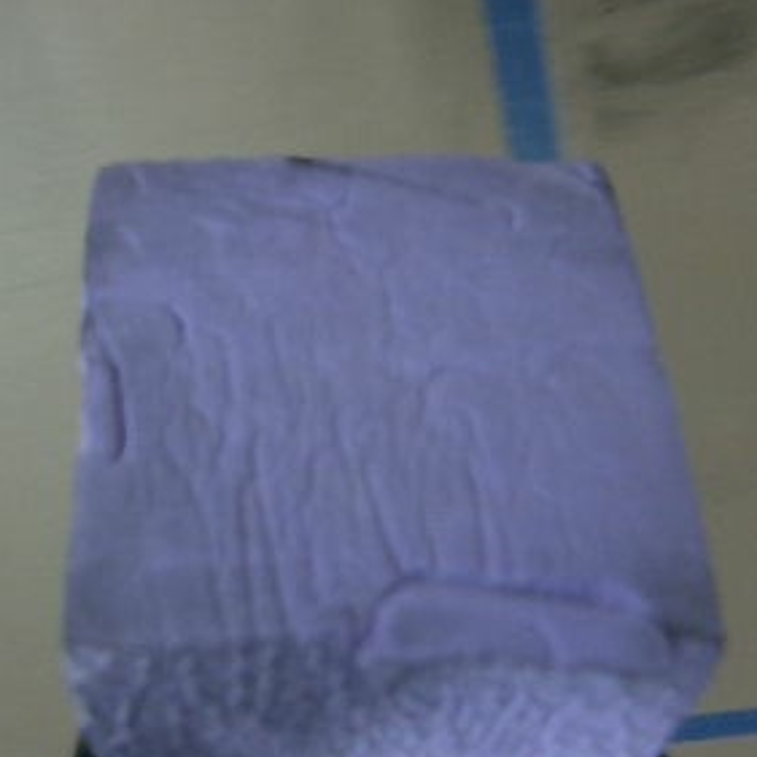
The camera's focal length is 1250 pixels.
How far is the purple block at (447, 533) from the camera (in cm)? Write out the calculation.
Real size ≈ 5.9 cm
Edges: (71, 533), (704, 533)
Size in pixels = 704 − 71 = 633 px
Depth = focal length × real size / size in pixels = 1250 × 5.9 / 633 = 11.7 cm
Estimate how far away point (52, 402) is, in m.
0.286
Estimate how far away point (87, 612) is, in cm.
11.0
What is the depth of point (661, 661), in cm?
10.9
